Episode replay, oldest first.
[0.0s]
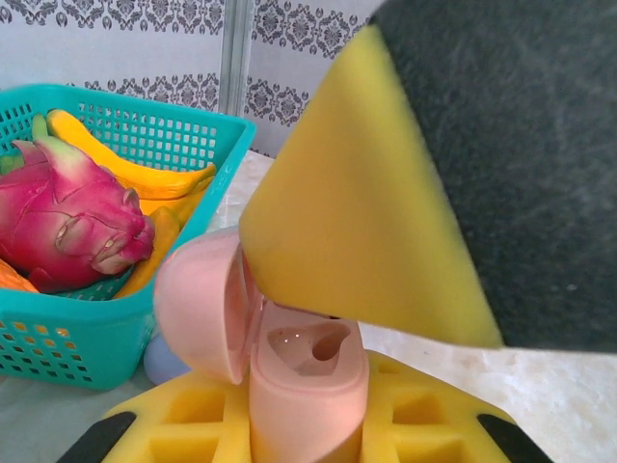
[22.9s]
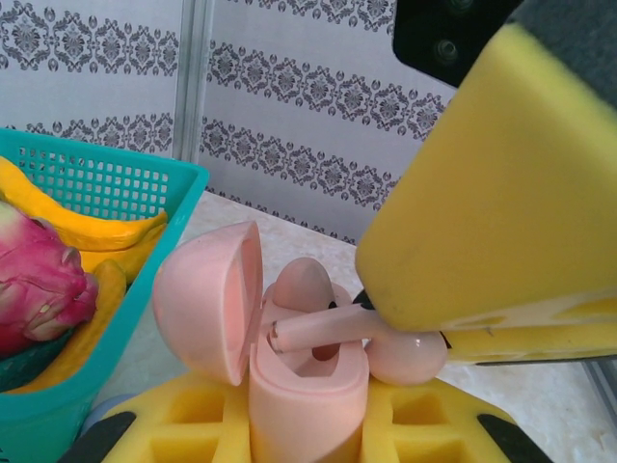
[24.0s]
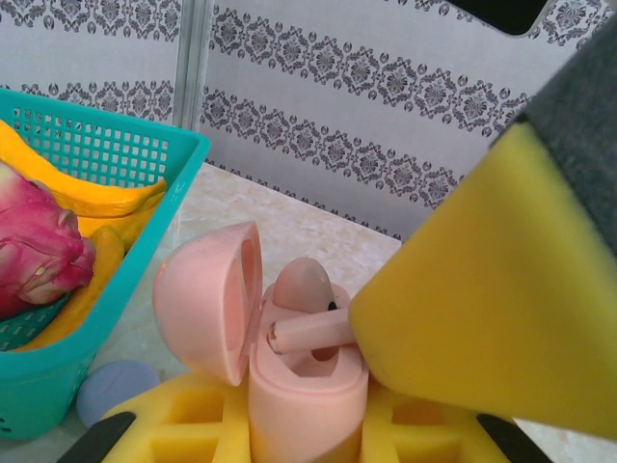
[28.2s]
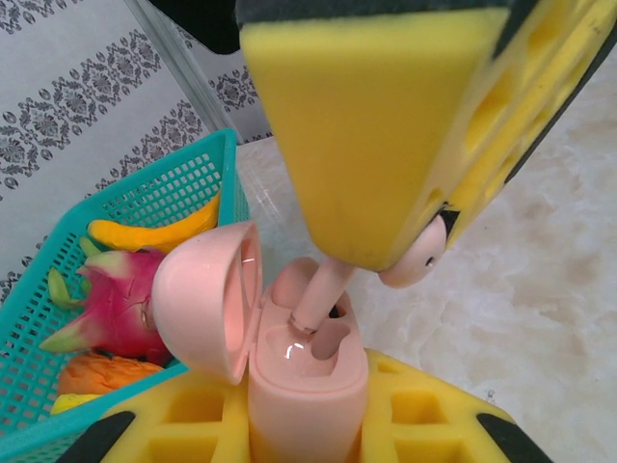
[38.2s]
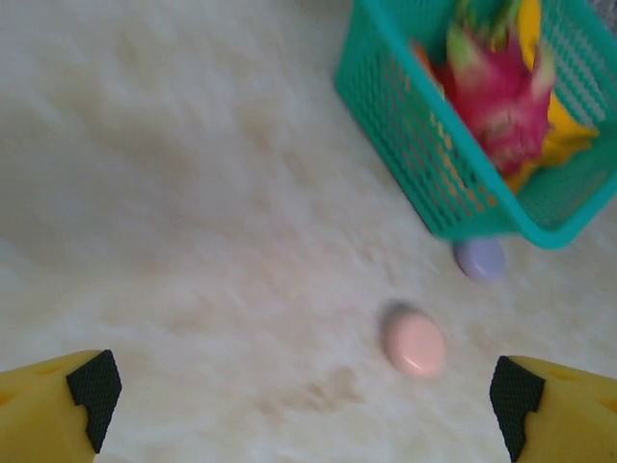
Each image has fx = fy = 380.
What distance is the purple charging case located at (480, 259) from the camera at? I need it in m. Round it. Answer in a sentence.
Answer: The camera sees the purple charging case located at (480, 259) at a depth of 0.34 m.
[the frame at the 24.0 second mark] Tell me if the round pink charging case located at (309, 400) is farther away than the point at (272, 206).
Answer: no
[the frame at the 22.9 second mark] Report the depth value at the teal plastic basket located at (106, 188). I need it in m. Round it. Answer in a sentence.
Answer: The teal plastic basket located at (106, 188) lies at roughly 0.44 m from the camera.
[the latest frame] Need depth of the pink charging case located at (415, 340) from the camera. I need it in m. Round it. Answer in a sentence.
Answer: From the lens, the pink charging case located at (415, 340) is about 0.29 m away.
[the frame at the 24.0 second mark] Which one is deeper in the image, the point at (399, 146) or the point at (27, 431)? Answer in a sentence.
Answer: Of the point at (27, 431) and the point at (399, 146), the more distant from the viewpoint is the point at (399, 146).
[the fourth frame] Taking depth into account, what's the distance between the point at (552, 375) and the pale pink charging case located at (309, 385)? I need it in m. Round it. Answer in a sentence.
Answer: The actual distance between the point at (552, 375) and the pale pink charging case located at (309, 385) is close to 0.23 m.
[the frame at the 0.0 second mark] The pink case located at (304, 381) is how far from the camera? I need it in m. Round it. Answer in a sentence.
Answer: Looking through the camera, the pink case located at (304, 381) is about 0.06 m away.
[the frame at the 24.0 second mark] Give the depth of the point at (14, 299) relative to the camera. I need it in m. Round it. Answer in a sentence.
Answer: The camera is separated from the point at (14, 299) by 0.25 m.
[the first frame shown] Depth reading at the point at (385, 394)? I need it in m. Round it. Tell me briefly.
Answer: The point at (385, 394) is at a depth of 0.07 m.
